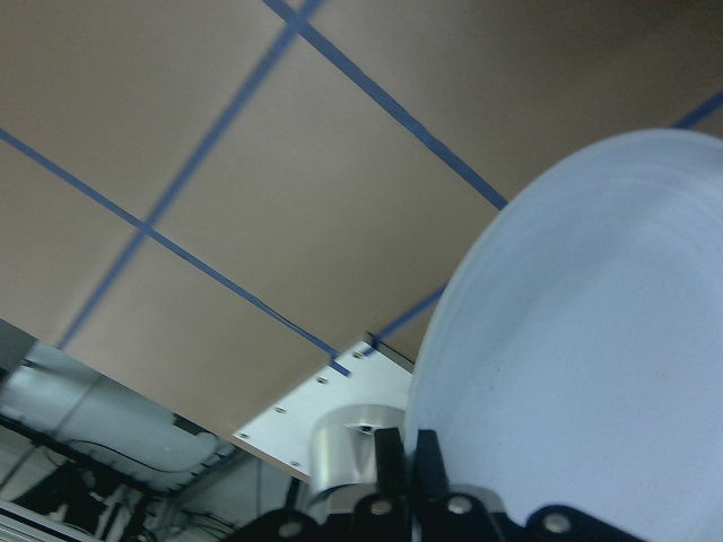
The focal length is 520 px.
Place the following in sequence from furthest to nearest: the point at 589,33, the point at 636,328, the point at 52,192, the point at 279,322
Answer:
the point at 279,322
the point at 52,192
the point at 589,33
the point at 636,328

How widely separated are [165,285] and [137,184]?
11.2 centimetres

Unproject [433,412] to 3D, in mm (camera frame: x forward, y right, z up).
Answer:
(174, 23, -46)

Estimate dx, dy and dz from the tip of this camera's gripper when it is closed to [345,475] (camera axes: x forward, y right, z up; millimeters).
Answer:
(371, -32, -148)

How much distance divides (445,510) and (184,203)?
386mm

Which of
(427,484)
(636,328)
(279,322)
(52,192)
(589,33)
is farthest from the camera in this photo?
(279,322)

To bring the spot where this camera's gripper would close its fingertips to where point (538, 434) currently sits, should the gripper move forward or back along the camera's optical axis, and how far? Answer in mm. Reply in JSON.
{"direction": "forward", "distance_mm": 32}

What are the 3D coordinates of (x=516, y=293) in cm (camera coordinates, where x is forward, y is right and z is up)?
(17.8, 5.2, -0.7)

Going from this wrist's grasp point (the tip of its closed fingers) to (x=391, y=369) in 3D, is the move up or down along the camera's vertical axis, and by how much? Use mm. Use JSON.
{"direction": "down", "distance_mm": 38}

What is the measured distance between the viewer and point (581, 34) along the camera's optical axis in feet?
1.07

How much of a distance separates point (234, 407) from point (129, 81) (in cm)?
38.6

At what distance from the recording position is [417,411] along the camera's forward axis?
0.553 feet

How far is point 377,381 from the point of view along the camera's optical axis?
53.0cm

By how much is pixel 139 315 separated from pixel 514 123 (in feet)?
1.32

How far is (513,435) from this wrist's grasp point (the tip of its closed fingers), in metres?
0.05

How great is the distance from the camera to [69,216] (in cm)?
46.2

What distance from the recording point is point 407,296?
486mm

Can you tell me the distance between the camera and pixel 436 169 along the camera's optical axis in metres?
0.40

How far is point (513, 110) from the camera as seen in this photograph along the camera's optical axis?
14.27 inches

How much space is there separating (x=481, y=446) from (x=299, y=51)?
28.0cm

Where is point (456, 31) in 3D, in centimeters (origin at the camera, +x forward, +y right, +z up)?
(33.3, 5.9, 15.4)

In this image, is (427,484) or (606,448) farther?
(606,448)

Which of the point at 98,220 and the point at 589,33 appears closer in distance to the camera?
the point at 589,33

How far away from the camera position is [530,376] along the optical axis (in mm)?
189

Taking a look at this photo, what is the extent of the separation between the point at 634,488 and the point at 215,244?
0.37 meters

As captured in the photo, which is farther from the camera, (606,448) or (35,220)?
(35,220)

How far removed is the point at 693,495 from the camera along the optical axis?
21.9 cm
